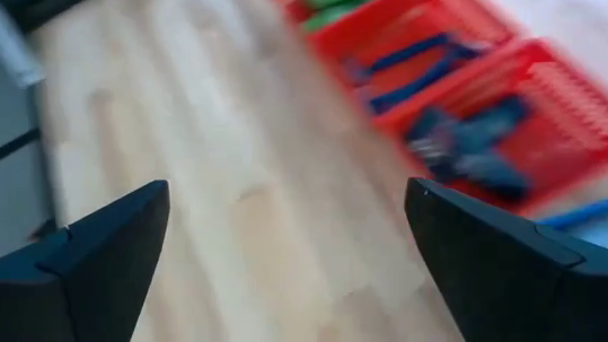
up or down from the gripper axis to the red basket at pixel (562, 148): Down.
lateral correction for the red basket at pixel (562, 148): Right.
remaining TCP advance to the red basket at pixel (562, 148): 19.3 cm.
